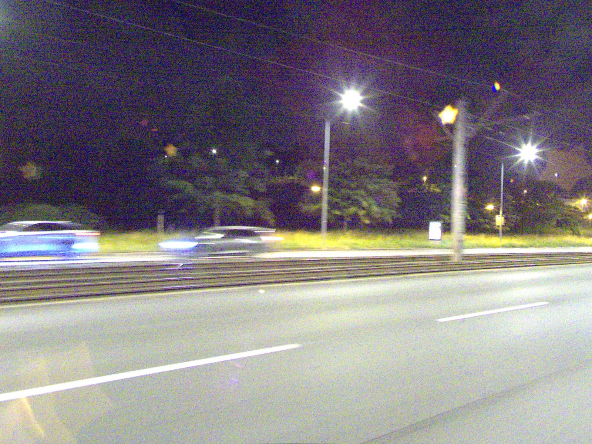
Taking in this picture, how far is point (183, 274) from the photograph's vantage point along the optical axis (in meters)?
9.47

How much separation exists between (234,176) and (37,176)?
22014 millimetres

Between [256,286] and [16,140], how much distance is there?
62950 mm

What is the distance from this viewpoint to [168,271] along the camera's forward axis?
9.94 m

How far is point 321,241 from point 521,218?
55.0m

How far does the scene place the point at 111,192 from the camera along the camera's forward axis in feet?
146

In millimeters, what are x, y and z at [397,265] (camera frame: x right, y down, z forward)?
(3707, 1517, 13366)

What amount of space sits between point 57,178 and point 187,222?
14.9 m

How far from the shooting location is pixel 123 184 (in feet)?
133

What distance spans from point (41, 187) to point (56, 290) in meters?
37.0

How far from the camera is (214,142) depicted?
111ft

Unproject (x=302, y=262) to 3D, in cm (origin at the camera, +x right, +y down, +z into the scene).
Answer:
(22, 146, 1360)

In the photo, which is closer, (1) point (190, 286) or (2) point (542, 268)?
(1) point (190, 286)

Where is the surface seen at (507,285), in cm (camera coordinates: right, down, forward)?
(510, 149, 881)

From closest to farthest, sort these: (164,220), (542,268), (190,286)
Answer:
1. (190,286)
2. (542,268)
3. (164,220)

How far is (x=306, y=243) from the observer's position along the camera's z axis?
1130 inches

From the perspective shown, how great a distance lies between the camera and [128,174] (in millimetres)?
40381

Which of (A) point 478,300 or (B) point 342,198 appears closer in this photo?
(A) point 478,300

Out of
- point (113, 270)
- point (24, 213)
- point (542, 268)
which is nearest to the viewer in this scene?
point (113, 270)

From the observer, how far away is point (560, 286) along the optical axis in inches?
353

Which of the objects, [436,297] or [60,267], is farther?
[60,267]

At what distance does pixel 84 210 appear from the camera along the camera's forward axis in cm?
3484

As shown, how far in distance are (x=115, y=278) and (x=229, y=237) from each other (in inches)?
302
